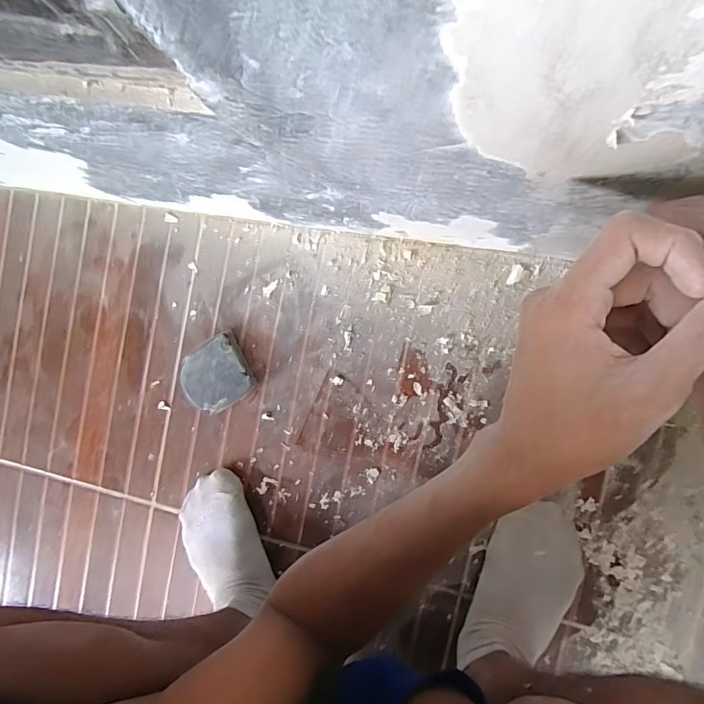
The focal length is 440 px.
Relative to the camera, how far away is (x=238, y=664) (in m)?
0.249

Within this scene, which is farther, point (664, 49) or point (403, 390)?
point (403, 390)

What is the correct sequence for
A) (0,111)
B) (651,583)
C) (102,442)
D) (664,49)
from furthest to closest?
(102,442) → (651,583) → (0,111) → (664,49)

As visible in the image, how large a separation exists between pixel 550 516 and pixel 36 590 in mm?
700

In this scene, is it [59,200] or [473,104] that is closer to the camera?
[473,104]

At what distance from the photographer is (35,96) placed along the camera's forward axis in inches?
12.31

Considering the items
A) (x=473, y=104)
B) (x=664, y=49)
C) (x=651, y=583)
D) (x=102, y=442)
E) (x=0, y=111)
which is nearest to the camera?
(x=664, y=49)

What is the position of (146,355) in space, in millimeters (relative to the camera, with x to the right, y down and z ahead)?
(-271, 7, 575)

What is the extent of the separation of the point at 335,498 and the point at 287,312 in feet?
0.768

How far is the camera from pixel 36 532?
1.963 feet

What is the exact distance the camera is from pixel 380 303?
51.4 cm

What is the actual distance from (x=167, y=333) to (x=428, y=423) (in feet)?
1.154

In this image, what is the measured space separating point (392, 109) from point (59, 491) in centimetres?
63.7

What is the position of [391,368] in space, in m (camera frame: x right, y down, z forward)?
(0.046, 0.020, 0.509)

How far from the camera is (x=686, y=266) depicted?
0.568ft

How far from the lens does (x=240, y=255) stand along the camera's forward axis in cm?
54.8

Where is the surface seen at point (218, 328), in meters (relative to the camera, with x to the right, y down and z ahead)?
(-0.169, -0.028, 0.554)

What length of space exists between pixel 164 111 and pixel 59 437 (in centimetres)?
49.9

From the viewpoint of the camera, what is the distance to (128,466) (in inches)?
22.58

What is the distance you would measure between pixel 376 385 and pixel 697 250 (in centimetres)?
36.4

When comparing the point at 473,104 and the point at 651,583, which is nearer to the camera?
the point at 473,104

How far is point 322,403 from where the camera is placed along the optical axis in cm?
52.3

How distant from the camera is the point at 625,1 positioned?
163 mm
